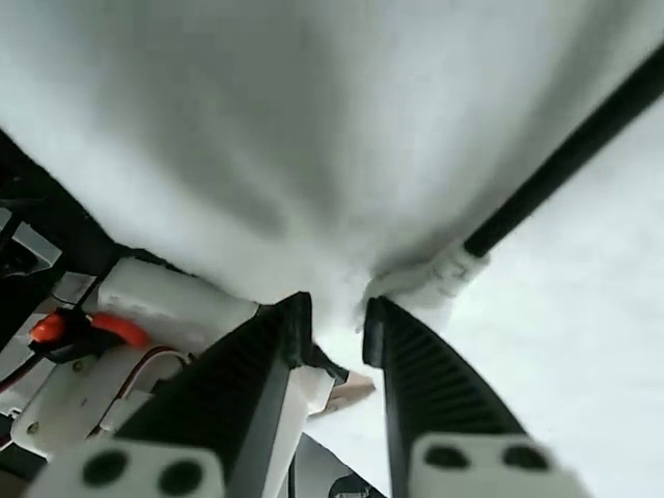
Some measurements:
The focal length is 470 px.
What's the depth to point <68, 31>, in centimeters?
10.1 cm
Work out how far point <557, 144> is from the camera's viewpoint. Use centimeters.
8.0 cm
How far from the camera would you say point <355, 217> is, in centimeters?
11.5 cm
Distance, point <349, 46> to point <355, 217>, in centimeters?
4.4 cm
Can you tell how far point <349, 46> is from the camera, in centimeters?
8.1 cm
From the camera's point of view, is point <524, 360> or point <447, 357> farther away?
Point <524, 360>
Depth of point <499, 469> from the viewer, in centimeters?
7.2 cm
